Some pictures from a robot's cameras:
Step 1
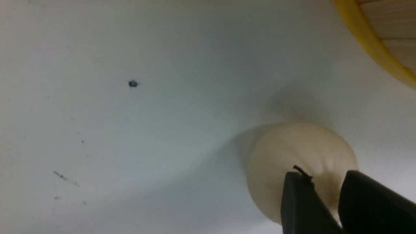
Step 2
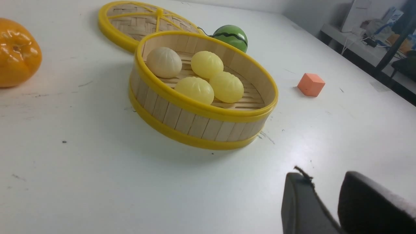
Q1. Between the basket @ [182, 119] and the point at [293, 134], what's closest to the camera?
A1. Going with the basket @ [182, 119].

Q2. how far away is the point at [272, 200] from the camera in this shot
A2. Its depth is about 14.4 inches.

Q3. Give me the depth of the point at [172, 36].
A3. I'd estimate 19.5 inches.

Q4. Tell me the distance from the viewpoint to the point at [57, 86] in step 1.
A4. Maybe 5.6 inches.

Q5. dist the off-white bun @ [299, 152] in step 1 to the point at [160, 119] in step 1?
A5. Around 2.8 inches.

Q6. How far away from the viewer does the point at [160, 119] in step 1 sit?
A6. Approximately 5.8 inches.

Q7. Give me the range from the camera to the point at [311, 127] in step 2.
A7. Roughly 21.1 inches from the viewpoint.

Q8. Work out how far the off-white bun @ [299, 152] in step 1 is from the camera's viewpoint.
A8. It's about 5.7 inches away.

